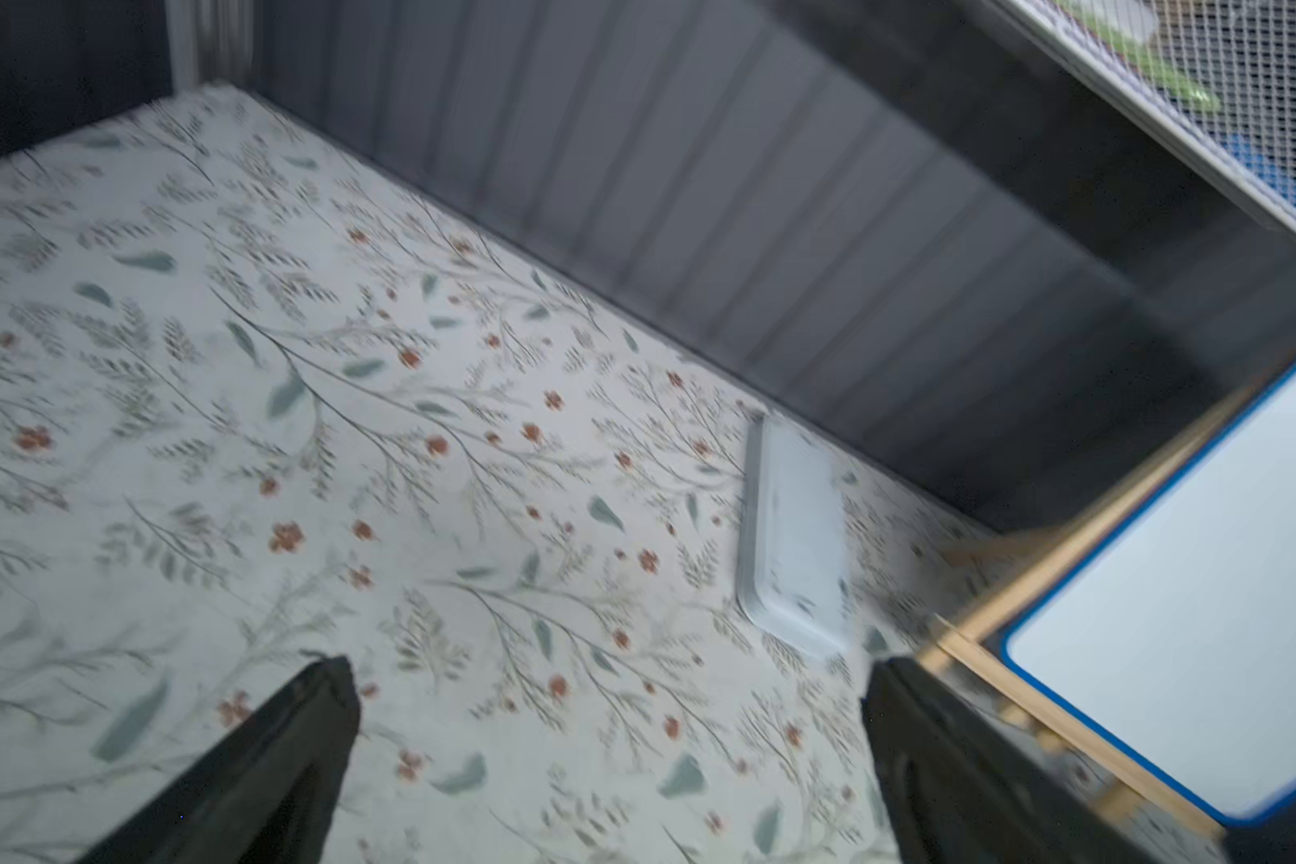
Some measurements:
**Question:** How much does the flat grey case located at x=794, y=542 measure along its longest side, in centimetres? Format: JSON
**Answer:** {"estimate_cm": 20.1}

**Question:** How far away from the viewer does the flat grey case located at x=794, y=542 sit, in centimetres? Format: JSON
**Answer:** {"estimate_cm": 44.0}

